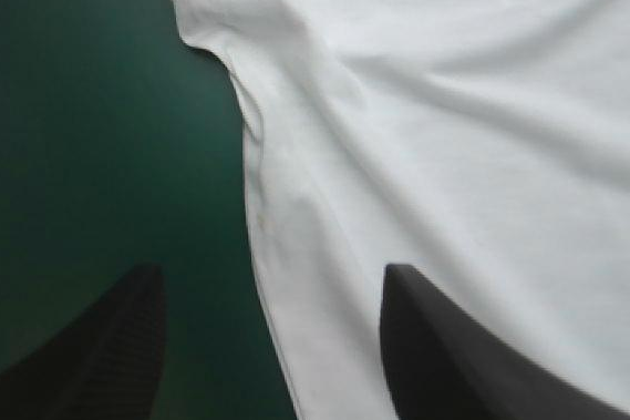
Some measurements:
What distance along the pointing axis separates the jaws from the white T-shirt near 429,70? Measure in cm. 11.2
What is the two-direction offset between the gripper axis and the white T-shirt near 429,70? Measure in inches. right by 2.4, up by 1.1
